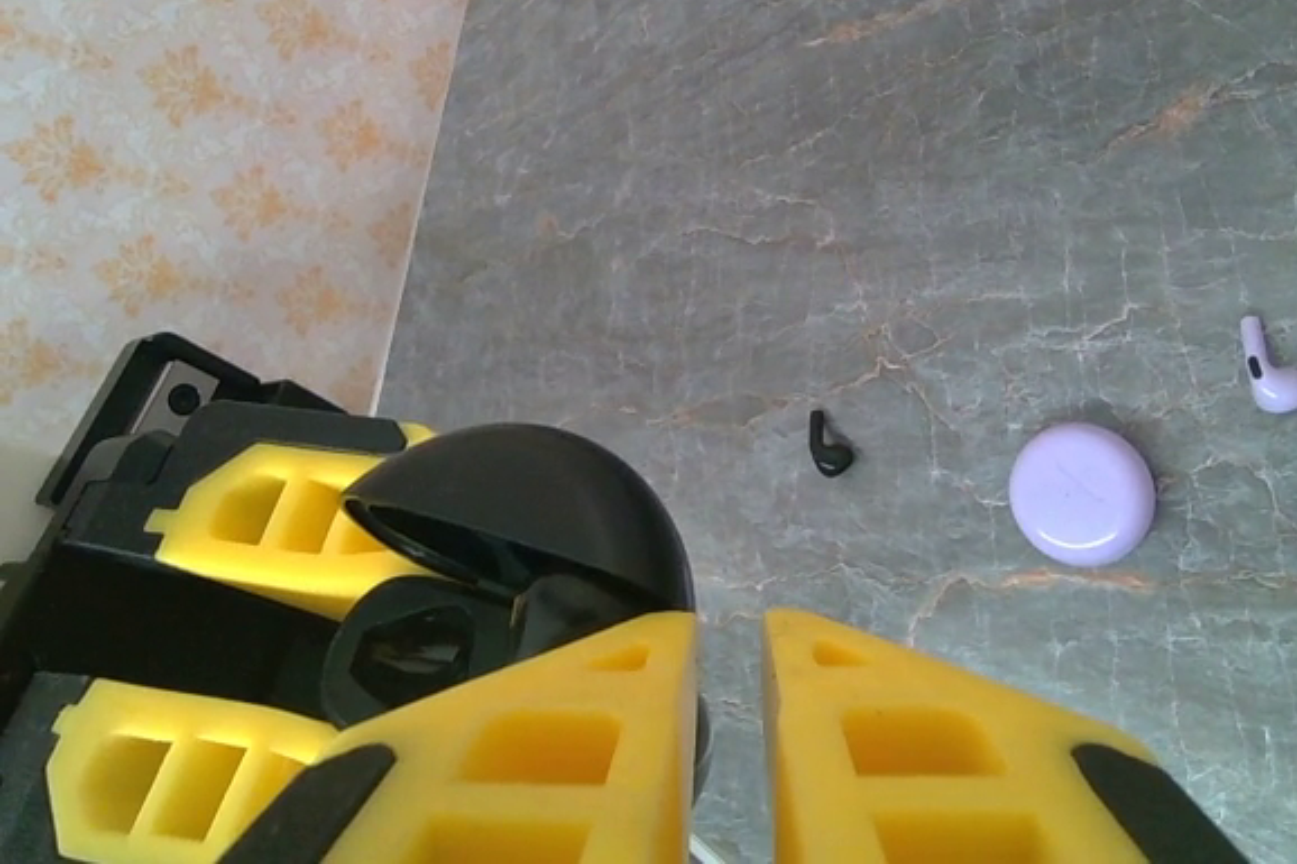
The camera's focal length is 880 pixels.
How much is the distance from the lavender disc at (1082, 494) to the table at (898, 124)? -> Somewhere around 182 mm.
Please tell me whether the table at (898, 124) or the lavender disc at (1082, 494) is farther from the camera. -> The more distant is the table.
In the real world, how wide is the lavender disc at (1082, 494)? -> Something like 48 mm.
